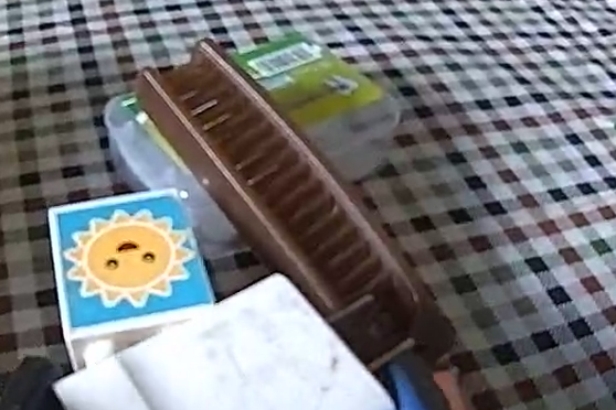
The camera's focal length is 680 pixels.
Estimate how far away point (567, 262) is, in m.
0.183
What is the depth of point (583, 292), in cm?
17.4
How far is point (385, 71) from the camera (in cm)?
24.9
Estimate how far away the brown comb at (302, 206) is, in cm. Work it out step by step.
True size ≈ 2.7 cm
Opposite edges: (252, 250), (337, 177)
Size in pixels = sqrt((337 - 252)^2 + (250 - 177)^2) = 112 px
Distance = focal length * true size / size in pixels = 680 * 2.7 / 112 = 16.4 cm
